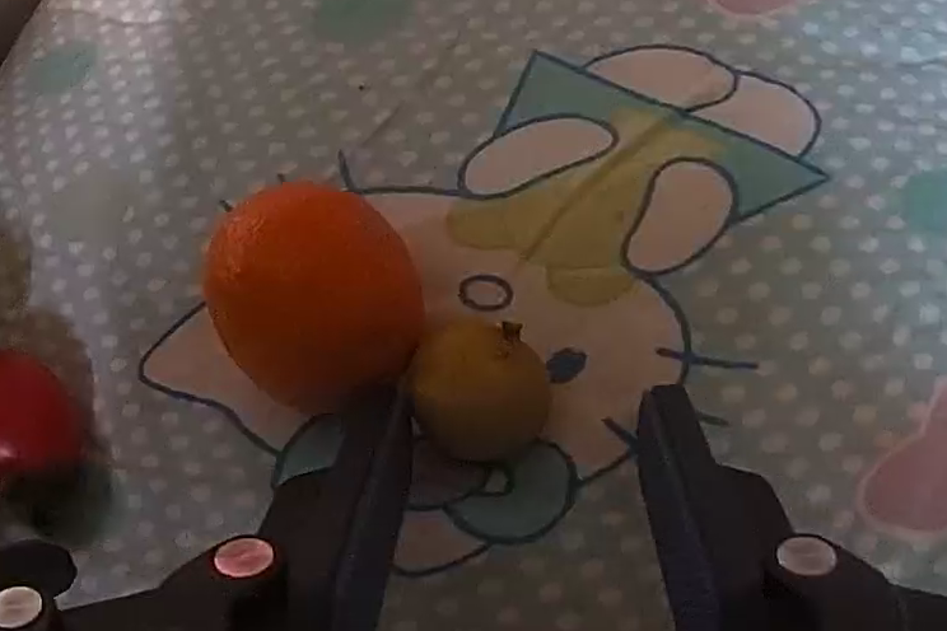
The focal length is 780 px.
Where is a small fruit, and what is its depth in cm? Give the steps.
Location: (476, 382)
Edge pixels: (459, 321), (502, 460)
Size in the image = √((502 - 459)² + (460 - 321)²) = 145 px
Actual size ≈ 2.3 cm
Depth = focal length · actual size / size in the image = 780 · 2.3 / 145 = 12.4 cm
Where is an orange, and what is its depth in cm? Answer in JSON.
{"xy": [315, 295], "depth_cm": 11.2}
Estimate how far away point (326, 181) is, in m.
0.152
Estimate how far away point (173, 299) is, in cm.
14.1
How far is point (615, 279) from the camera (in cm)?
13.6
